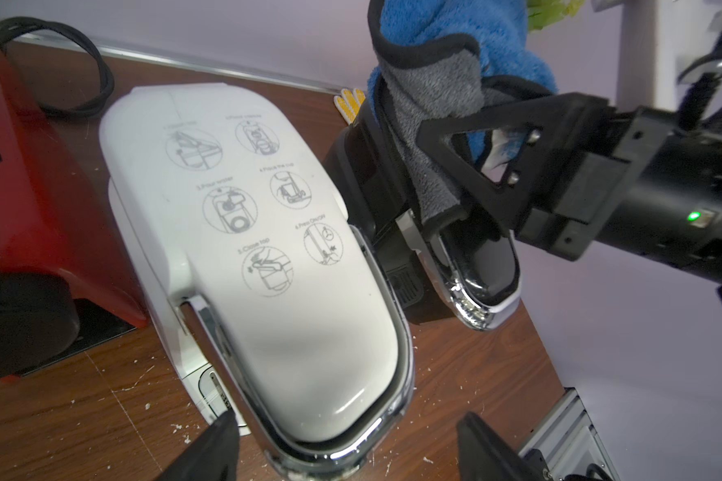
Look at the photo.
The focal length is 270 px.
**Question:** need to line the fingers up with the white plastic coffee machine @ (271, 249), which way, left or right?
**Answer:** Left.

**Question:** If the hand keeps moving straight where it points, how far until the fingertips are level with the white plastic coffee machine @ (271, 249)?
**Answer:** 5.2 centimetres.

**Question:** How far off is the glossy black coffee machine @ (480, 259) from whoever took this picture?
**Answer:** 20.6 centimetres.

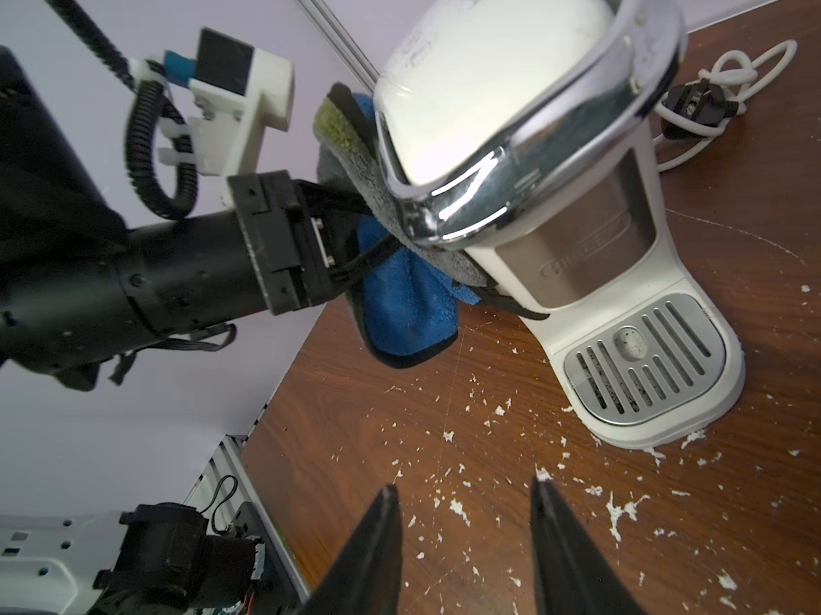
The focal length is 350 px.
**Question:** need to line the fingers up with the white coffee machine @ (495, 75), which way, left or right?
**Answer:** Right.

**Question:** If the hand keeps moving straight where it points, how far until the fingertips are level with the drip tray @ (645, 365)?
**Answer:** 14.2 centimetres.

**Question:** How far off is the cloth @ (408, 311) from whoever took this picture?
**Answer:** 23.8 centimetres.

